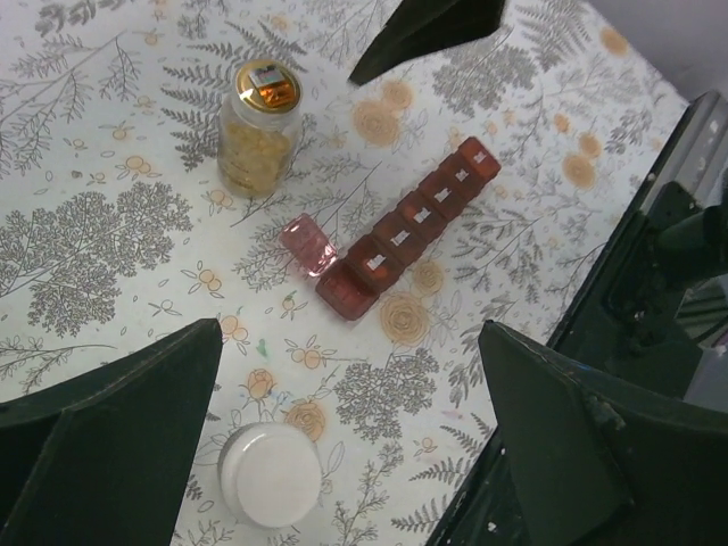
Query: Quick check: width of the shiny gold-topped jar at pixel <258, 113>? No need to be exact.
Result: 2 inches
